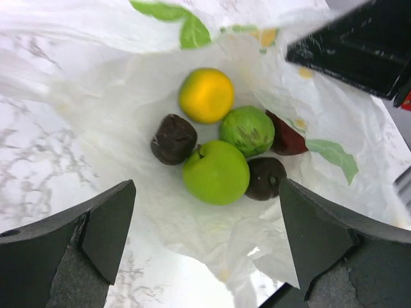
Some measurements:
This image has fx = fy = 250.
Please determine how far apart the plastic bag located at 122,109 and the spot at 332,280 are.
31.1 cm or so.
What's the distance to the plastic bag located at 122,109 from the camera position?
About 33.3 cm.
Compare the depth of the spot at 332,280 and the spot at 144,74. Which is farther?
My answer is the spot at 144,74.
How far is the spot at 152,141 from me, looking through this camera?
It's 30.4 cm away.
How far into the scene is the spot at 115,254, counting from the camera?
Its depth is about 11.9 cm.
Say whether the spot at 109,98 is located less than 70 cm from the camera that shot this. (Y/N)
Y
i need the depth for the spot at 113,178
30.9 cm.
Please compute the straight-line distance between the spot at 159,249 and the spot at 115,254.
Somewhere around 20.3 cm.
